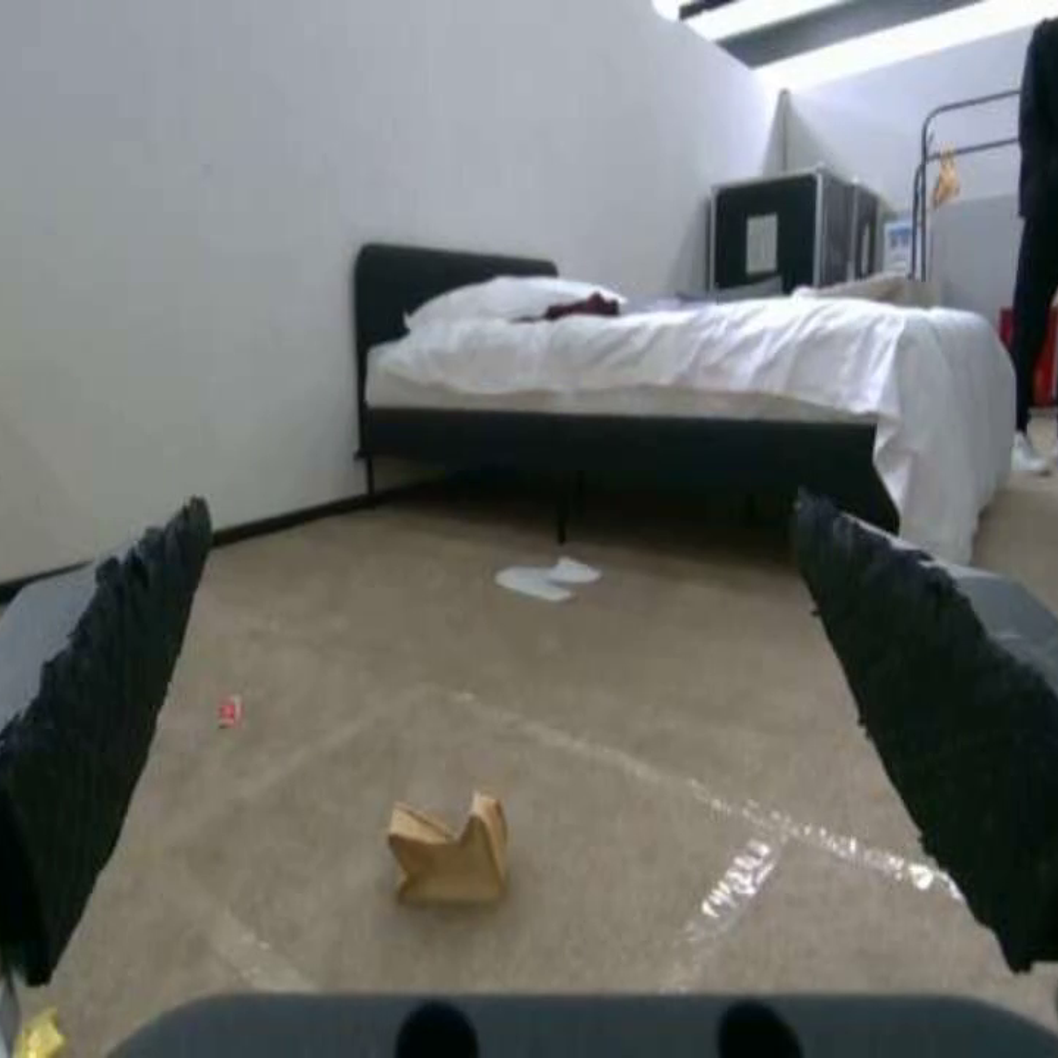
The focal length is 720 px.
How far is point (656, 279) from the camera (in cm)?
477.8
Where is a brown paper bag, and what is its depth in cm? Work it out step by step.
Location: (454, 853)
Edge pixels: (392, 855), (507, 847)
Span in pixels = √((507 − 392)² + (855 − 847)²) = 115 px
Real span ≈ 14.2 cm
Distance = focal length × real span ÷ span in pixels = 720 × 14.2 ÷ 115 = 88.9 cm
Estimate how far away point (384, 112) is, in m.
3.007
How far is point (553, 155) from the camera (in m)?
3.872
